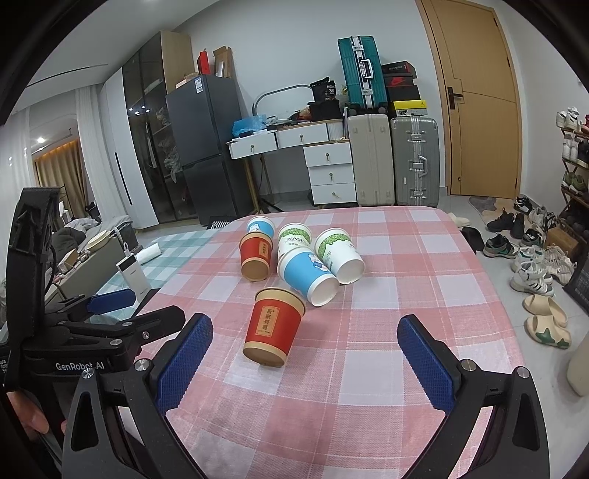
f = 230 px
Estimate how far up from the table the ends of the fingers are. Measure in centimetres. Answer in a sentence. The fingertips are 15.6 cm off the table.
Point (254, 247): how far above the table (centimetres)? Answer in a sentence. Measured up from the table, point (254, 247) is at 5.8 cm.
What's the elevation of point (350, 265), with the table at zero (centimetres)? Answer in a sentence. Measured up from the table, point (350, 265) is at 4.0 cm.
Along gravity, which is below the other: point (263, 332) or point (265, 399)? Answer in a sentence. Of point (263, 332) and point (265, 399), point (265, 399) is lower.
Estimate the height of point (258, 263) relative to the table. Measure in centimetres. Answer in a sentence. Measured up from the table, point (258, 263) is at 4.1 cm.
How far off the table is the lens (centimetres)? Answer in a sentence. The lens's height over the table is 25.2 cm.
